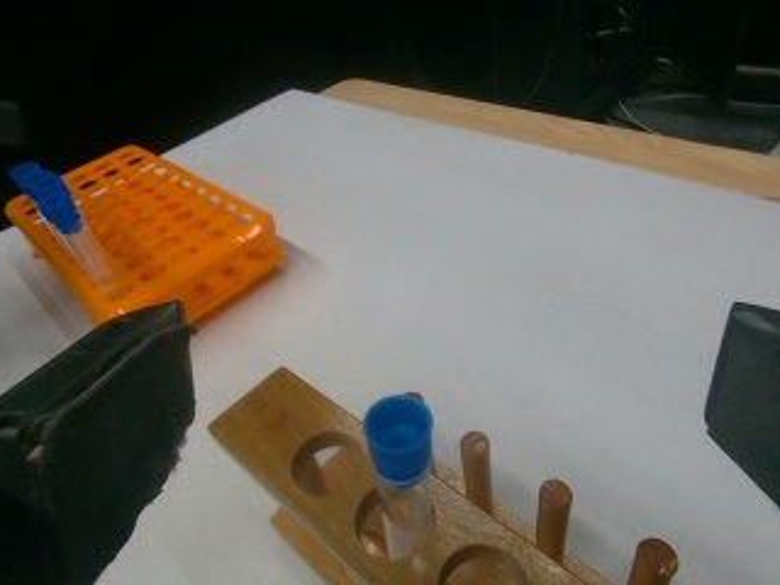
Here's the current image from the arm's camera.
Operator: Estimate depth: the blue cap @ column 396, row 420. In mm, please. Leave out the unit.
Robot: 128
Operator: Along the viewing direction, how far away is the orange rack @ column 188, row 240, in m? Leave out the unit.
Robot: 0.353
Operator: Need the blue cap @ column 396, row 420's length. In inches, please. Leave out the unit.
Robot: 0.8
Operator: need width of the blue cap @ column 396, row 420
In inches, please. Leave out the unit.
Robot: 0.6
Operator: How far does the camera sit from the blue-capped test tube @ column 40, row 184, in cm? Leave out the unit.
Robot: 28.6
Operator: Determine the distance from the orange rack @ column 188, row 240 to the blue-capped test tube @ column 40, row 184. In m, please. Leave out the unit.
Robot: 0.090
